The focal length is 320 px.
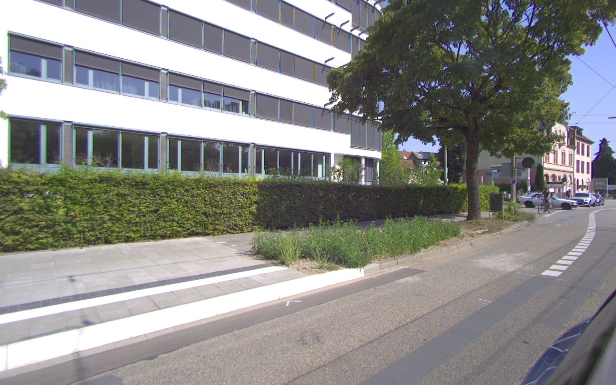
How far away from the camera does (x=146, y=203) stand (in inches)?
323

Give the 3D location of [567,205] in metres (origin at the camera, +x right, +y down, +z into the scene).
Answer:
(22.60, 1.37, 27.35)

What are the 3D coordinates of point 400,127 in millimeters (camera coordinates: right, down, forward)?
(3467, -2109, 11378)

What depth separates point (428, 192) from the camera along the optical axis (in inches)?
674

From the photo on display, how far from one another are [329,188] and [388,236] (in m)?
4.97

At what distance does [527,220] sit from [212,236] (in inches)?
582

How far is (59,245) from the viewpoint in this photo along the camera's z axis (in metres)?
7.18

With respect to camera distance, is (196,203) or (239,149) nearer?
(196,203)

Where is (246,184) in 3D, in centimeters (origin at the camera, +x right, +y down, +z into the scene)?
(-183, -12, 1014)

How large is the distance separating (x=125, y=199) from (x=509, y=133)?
15.6 meters

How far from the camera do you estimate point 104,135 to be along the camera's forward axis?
17.2 metres

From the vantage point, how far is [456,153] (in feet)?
189

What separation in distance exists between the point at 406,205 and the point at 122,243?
12.7 metres

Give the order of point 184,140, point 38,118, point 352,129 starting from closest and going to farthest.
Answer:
point 38,118
point 184,140
point 352,129

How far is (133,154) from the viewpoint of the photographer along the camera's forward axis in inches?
778

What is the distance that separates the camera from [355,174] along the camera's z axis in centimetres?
2161

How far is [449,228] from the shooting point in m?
10.1

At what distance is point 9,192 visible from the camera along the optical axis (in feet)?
21.6

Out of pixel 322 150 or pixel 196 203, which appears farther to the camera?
pixel 322 150

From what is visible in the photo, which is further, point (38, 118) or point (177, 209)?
point (38, 118)

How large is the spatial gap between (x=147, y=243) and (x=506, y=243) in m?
9.88

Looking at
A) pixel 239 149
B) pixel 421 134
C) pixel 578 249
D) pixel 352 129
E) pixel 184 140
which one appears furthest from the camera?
pixel 352 129

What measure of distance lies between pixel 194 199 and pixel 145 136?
463 inches
